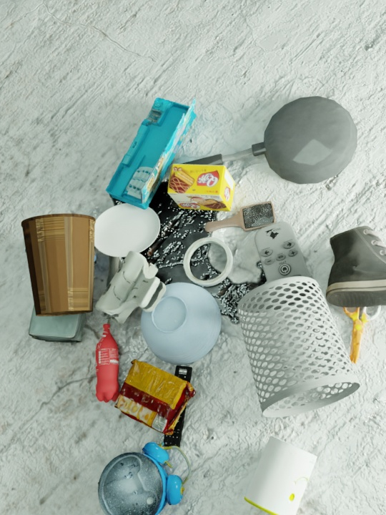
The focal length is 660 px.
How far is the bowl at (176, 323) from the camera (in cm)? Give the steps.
Edges: (181, 282), (181, 365)
True size across the view: about 14.6 cm
Apparent size = 365 - 282 = 83 px
Depth = focal length * true size / apparent size = 660 * 14.6 / 83 = 116.1 cm
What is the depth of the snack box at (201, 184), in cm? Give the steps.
Edges: (167, 187), (235, 187)
True size across the view: about 12.6 cm
Apparent size = 235 - 167 = 68 px
Depth = focal length * true size / apparent size = 660 * 12.6 / 68 = 122.3 cm
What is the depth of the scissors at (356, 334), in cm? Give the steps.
Edges: (353, 307), (356, 363)
True size across the view: about 9.3 cm
Apparent size = sqrt((356 - 353)^2 + (363 - 307)^2) = 56 px
Depth = focal length * true size / apparent size = 660 * 9.3 / 56 = 109.6 cm
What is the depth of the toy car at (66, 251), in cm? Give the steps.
Edges: (26, 251), (94, 252)
True size across the view: about 13.3 cm
Apparent size = sqrt((94 - 26)^2 + (252 - 251)^2) = 68 px
Depth = focal length * true size / apparent size = 660 * 13.3 / 68 = 129.1 cm
